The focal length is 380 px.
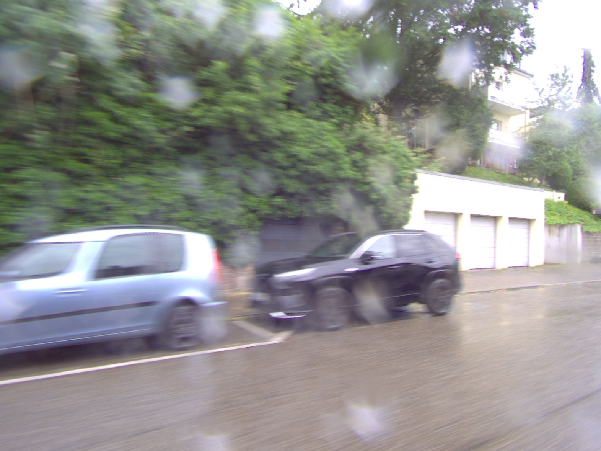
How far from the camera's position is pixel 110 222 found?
26.9 feet

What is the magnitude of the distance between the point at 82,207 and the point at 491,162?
115 ft

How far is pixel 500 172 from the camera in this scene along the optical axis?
3113cm

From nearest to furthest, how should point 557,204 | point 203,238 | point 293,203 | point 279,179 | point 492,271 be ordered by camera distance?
point 203,238, point 279,179, point 293,203, point 492,271, point 557,204

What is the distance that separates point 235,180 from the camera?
956 centimetres

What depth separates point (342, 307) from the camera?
6.23 meters

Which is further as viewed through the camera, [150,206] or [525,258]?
[525,258]

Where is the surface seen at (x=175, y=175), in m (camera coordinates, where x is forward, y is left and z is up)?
(9.10, 3.08, 1.19)

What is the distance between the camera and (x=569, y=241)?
21.7m

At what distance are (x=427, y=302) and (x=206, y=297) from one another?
173 inches

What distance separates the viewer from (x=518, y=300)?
9.76m

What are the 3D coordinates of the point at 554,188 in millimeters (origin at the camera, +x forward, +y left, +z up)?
(30204, -19433, 2723)

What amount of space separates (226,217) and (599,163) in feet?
130

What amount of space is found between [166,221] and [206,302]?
14.7 ft

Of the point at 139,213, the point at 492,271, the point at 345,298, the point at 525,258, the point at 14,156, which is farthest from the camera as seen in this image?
the point at 525,258

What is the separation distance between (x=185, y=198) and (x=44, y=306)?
201 inches

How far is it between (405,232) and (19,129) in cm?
1180

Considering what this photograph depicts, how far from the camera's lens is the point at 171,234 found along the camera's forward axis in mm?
9014

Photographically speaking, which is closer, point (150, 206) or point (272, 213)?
point (150, 206)

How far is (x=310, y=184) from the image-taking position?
10.9 meters

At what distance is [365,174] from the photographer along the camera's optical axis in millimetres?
11778

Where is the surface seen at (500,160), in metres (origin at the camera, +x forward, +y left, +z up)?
(35.25, -17.98, 5.66)

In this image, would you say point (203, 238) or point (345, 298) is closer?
point (345, 298)
